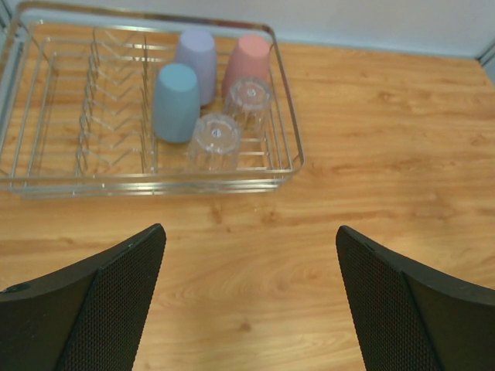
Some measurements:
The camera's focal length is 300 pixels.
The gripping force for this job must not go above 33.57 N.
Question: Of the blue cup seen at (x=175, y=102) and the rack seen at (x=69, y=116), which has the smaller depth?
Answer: the blue cup

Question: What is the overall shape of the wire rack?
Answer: The wire rack is rectangular.

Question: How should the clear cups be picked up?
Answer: Gently, with a light, steady grip.

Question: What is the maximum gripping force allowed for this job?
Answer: 33.57 N

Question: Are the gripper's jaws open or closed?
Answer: The gripper's jaws are open.

